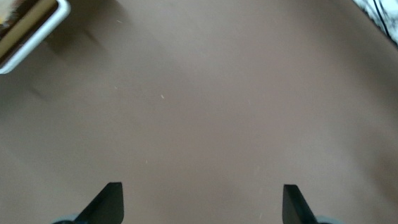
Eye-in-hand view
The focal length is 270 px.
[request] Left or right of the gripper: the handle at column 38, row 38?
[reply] Left.
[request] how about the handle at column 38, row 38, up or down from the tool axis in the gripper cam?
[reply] Up.
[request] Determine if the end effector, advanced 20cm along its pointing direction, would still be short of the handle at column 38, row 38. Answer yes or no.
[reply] Yes.
